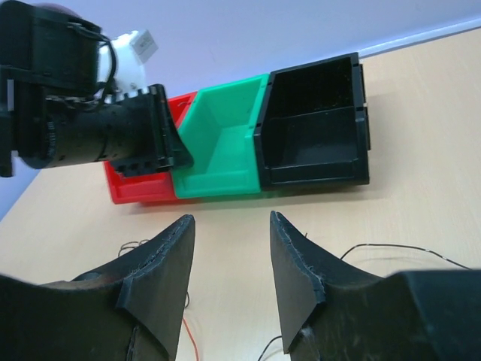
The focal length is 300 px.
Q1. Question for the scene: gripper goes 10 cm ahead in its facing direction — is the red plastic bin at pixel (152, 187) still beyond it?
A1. Yes

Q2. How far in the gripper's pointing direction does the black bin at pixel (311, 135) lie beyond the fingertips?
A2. 24.6 cm

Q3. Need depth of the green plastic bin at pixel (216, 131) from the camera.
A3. 51.4 cm

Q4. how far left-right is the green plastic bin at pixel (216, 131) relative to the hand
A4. Left: 3.8 cm

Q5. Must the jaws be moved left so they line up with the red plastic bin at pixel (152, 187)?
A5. Yes

